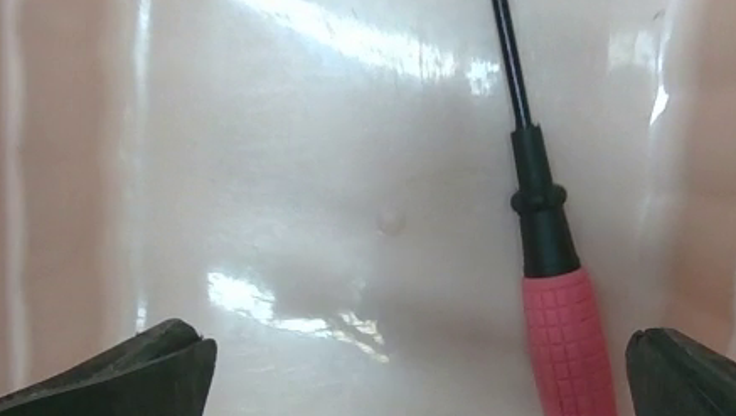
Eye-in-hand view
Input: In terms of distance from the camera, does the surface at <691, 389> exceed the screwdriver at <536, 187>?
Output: No.
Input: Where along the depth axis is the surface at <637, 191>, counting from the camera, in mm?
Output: 208
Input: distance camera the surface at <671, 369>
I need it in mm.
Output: 120
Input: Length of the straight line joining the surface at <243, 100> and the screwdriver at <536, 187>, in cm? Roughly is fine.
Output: 9
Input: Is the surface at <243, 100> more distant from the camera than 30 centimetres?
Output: No.
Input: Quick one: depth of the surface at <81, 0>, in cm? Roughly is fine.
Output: 21
